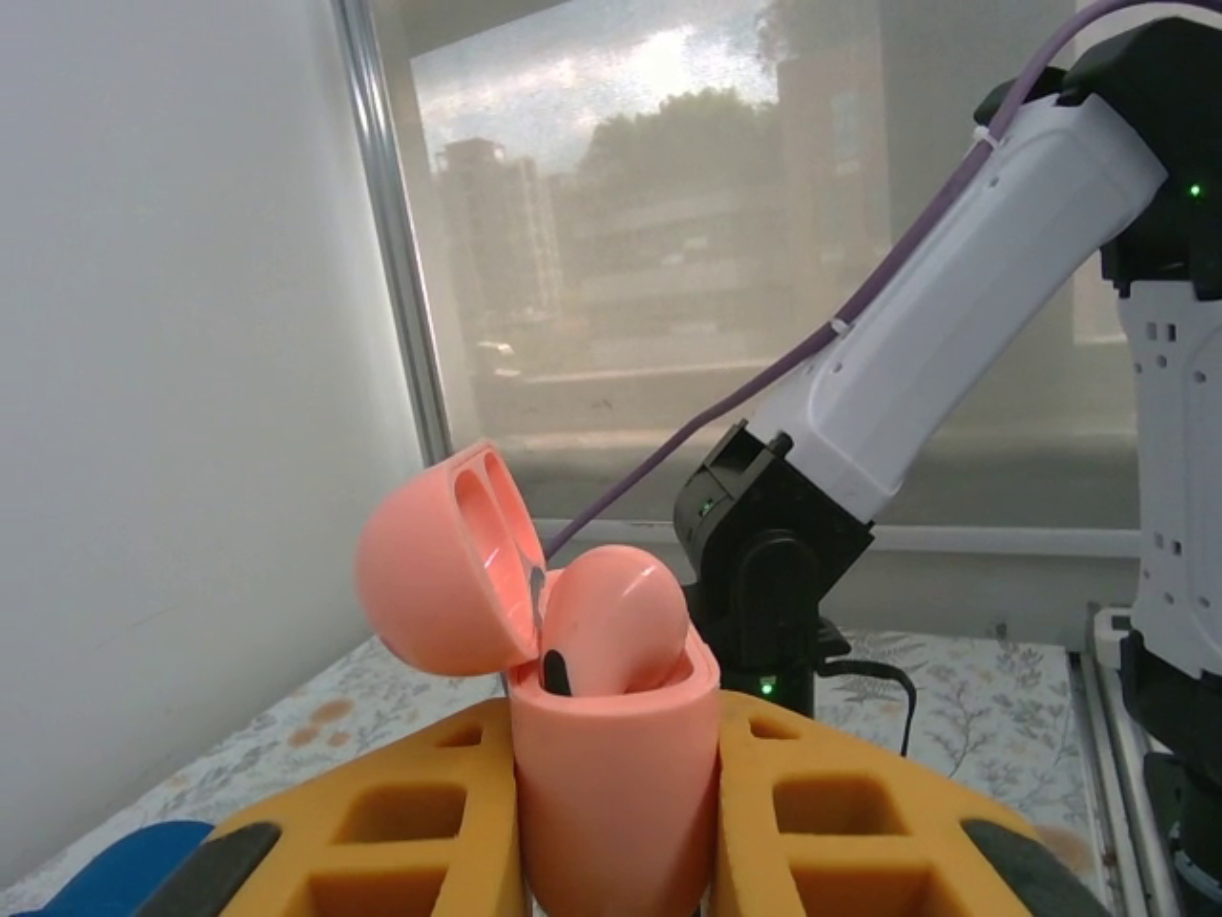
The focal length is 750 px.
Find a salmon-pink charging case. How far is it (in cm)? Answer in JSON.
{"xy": [617, 768], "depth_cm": 6.6}
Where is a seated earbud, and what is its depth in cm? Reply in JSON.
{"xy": [617, 625], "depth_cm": 7.4}
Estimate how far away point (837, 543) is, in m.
0.312
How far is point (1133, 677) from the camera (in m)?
0.402
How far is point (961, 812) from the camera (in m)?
0.067
